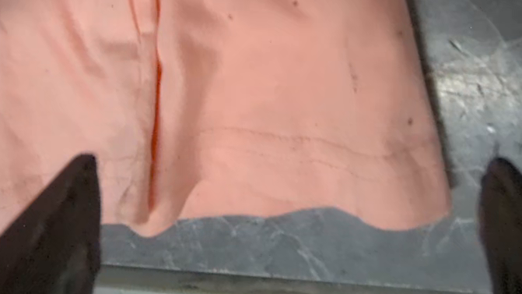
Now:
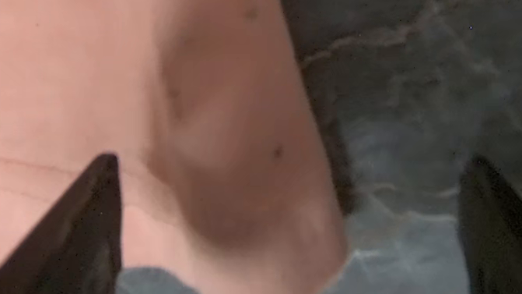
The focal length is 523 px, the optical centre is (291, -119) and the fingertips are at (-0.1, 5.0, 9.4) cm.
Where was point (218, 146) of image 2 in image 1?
[377, 114]
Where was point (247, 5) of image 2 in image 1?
[398, 30]
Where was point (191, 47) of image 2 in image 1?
[367, 50]
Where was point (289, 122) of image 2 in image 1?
[417, 107]
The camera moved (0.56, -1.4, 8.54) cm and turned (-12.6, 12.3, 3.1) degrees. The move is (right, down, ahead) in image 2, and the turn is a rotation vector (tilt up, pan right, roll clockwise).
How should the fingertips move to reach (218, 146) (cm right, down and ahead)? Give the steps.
In image 1: (377, 114)
Lens distortion: small
Without the rotation = (377, 114) rotated by (12.6, -12.3, -3.1) degrees = (270, -17)
Parallax in y = -17 − 146 = -163 px
Pixels from centre = -17 − (-119) = 102 px
Depth = (focal length × move down − pixels from centre × move ahead) ÷ parallax = (523 × (-1.4) − 102 × 8.54) ÷ (-163) = (-732.2 − 871.08) ÷ (-163) = -1603.28 ÷ (-163) = 9.8 cm
Right of the camera ≈ -1.4 cm
Down from the camera ≈ 4.7 cm
From the fingertips = (right, down, depth) − fingertips = (-1.4, 4.7, 9.8) − (-0.1, 5.0, 9.4) = (-1.3, -0.3, 0.4) cm
Is that point where the fingertips would close? maybe
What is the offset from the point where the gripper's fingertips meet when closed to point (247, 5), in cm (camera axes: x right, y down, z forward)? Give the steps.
In image 1: (398, 30)
Lens distortion: small, but non-square pixels can throw off triangulation
Depth by eye ≈ 9.3 cm
Right of the camera = (x − centre x) × depth ÷ focal length = (247 − 291) × 9.3 ÷ 523 = -0.8 cm
Down from the camera = (y − centre y) × depth ÷ focal length = (5 − (-119)) × 9.3 ÷ 523 = 2.2 cm
From the fingertips = (right, down, depth) − fingertips = (-0.8, 2.2, 9.3) − (-0.1, 5.0, 9.4) = (-0.7, -2.8, -0.1) cm
Is that point where the fingertips would close? no
